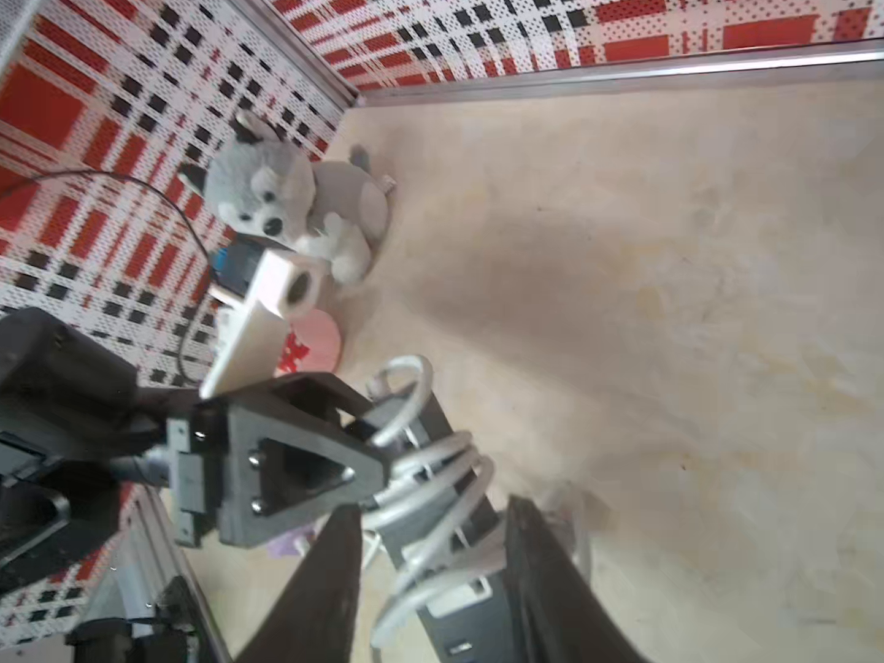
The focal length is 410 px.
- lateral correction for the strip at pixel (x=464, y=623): 1.6 cm right
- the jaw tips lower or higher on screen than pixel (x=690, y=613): higher
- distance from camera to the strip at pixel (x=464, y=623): 19.6 cm
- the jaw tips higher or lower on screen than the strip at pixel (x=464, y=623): higher
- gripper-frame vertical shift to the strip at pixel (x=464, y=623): 12.7 cm down
